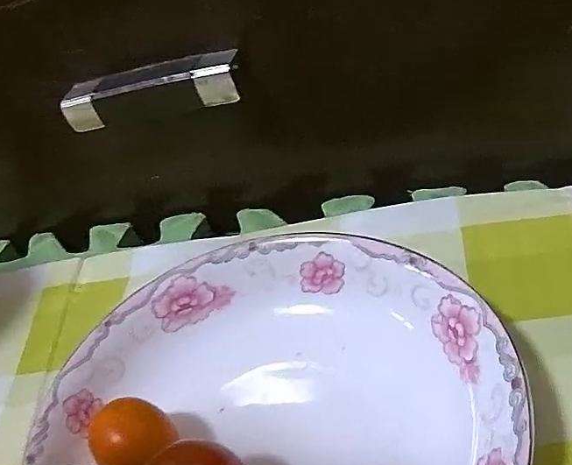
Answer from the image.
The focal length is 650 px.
Prompt: Estimate the extra distance from the camera to point (250, 199) compared with point (417, 343). Roughly is fine.
Response: 4 in

Prompt: Determine the distance from point (417, 343) to point (489, 30). Roughly is fine.
Response: 6 in

Prompt: Tell me how far it is between point (453, 221) and point (250, 199). Roughly is fine.
Response: 4 in

